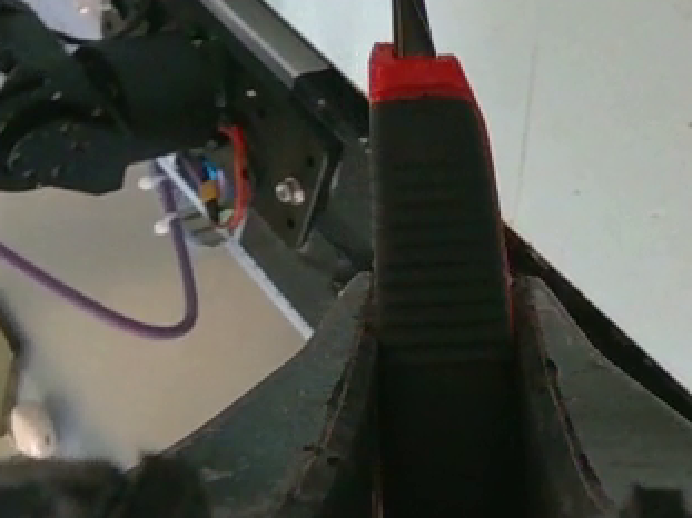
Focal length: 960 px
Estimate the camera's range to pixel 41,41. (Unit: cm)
42.7
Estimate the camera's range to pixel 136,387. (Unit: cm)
71.4
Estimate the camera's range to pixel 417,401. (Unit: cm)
11.3
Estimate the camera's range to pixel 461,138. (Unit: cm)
11.8
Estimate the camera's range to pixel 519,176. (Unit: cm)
37.7
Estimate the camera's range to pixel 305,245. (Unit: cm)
49.0
